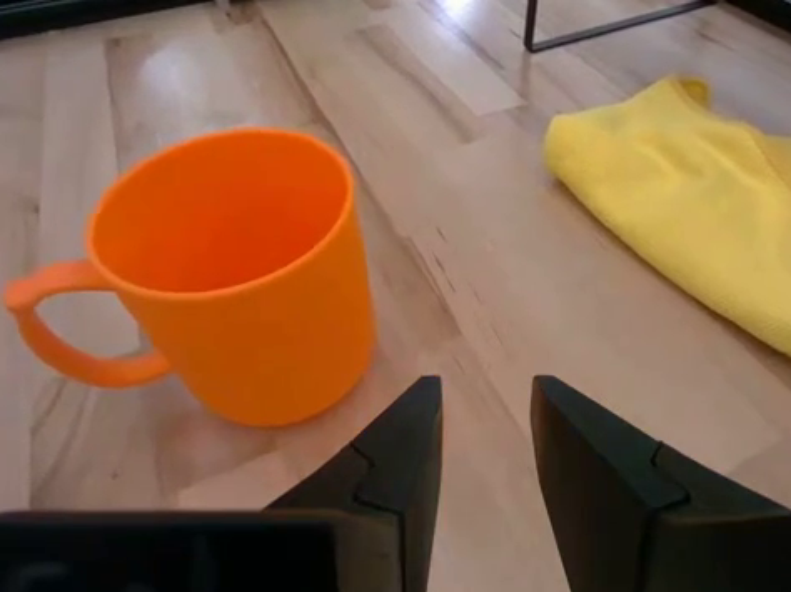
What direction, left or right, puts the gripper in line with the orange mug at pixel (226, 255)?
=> left
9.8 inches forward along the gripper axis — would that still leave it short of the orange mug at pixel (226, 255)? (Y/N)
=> N
